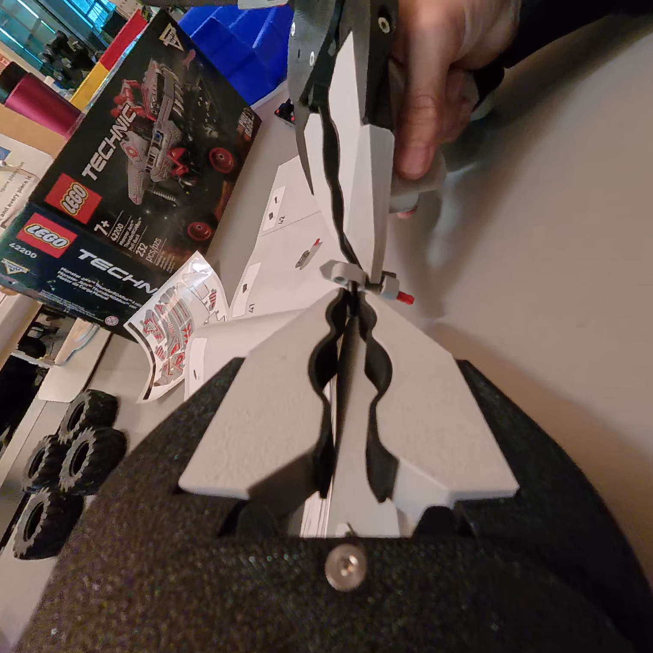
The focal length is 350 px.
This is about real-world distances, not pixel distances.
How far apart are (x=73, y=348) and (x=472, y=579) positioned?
59.7 cm

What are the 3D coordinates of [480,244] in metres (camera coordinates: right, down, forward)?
(0.083, -0.044, 0.179)

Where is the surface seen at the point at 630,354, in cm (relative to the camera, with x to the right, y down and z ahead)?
(11.3, 1.0, 11.9)

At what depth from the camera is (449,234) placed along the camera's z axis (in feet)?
0.638

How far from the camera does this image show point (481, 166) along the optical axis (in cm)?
20.2

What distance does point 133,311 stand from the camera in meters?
0.372

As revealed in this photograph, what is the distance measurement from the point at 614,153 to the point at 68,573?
9.23 inches

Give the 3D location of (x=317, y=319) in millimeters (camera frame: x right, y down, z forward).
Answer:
(-2, -2, 114)

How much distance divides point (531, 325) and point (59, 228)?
1.162ft

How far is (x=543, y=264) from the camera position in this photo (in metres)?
0.153

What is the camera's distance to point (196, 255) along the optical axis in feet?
1.155

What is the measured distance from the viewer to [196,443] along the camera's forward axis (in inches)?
2.93

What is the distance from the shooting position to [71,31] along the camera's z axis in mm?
5174

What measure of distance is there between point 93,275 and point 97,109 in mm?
145

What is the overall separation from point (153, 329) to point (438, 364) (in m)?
0.340

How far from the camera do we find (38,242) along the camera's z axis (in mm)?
305

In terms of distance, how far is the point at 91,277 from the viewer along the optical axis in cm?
33.7

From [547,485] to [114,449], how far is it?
1.104 ft
